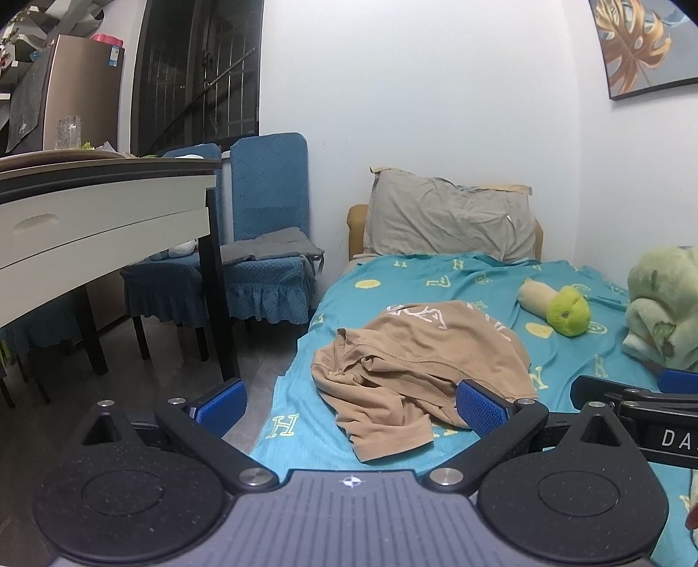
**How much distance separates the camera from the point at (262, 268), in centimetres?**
108.5 centimetres.

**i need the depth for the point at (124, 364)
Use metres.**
1.197 metres.

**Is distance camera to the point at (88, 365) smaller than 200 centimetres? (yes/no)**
Yes.

